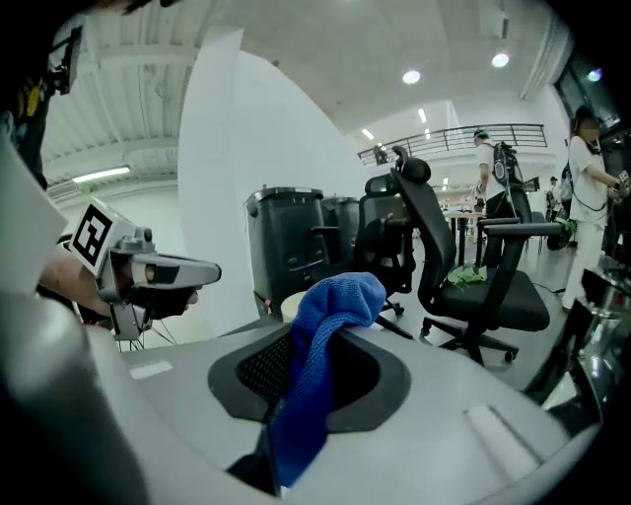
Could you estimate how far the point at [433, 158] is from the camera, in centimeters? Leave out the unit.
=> 350.1
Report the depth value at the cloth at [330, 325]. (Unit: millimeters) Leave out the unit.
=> 82
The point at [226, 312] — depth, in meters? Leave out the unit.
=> 0.589
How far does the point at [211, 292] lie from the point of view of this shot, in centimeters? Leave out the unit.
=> 54.2
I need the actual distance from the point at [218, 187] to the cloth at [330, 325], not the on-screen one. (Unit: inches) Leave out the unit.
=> 27.1
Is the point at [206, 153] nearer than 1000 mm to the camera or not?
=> yes
